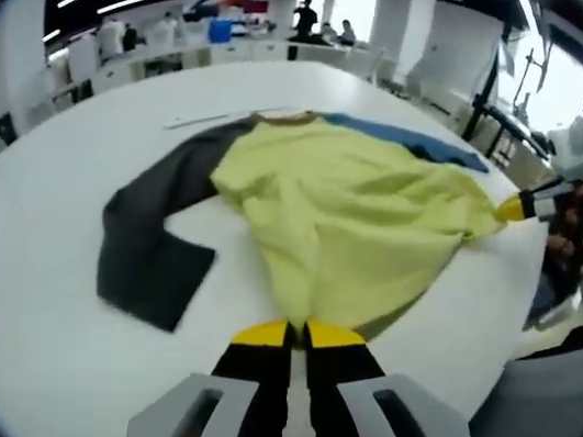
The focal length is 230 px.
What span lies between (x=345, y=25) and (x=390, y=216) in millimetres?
4666

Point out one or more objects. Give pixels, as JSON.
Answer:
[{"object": "white round tabletop", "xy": [34, 326]}]

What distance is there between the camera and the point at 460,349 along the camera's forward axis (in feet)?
0.48

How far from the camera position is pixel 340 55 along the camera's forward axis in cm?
224.0

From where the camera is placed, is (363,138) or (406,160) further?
(363,138)

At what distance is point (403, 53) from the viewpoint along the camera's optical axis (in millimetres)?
2933

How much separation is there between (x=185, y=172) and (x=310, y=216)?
0.19 metres

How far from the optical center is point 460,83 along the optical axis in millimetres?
2902

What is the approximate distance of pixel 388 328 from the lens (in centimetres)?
16.5

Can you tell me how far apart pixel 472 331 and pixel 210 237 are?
0.28m

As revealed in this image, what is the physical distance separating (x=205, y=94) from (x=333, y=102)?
0.32 metres

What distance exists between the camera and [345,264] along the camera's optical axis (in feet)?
0.50

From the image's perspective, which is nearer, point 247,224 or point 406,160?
point 247,224

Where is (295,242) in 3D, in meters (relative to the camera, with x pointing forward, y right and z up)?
(0.143, 0.003, -0.014)

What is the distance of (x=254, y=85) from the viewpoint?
1.857 feet

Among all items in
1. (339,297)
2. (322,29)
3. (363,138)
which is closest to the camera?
(339,297)

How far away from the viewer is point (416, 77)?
99.49 inches

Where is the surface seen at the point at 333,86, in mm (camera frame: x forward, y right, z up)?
(641, 129, 416)
